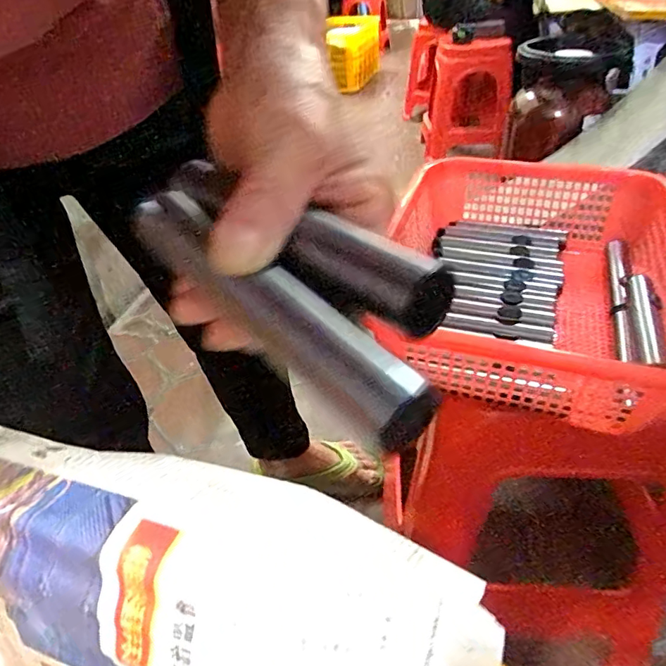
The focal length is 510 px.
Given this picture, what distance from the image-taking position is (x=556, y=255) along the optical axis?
593 mm

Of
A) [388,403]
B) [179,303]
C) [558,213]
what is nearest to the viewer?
[388,403]

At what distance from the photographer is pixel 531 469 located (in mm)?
486

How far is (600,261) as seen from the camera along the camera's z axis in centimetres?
60.4

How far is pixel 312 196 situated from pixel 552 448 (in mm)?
372

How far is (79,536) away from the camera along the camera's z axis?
0.739ft

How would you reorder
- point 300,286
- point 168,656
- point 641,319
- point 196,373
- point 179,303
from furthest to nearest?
1. point 196,373
2. point 641,319
3. point 168,656
4. point 179,303
5. point 300,286

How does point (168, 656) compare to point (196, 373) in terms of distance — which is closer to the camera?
point (168, 656)

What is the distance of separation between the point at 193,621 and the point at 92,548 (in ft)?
0.181

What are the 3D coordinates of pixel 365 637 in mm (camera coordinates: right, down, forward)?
(12, 113, 187)

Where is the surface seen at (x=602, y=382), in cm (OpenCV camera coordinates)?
(19.7, 3.6, 36.9)

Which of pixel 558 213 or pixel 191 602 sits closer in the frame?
pixel 191 602

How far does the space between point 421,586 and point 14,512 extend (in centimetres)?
18.5

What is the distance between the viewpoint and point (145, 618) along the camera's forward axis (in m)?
0.216

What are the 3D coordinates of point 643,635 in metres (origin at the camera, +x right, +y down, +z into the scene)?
(0.412, 0.401, 0.669)

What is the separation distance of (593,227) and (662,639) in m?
0.552

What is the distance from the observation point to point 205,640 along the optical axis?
209 millimetres

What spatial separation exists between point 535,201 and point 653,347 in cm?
27.6

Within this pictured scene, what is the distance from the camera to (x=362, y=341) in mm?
152

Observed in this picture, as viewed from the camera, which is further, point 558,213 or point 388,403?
point 558,213

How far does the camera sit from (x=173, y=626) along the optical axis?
0.213 meters

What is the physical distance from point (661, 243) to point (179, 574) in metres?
0.576

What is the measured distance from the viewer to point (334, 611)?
0.194m
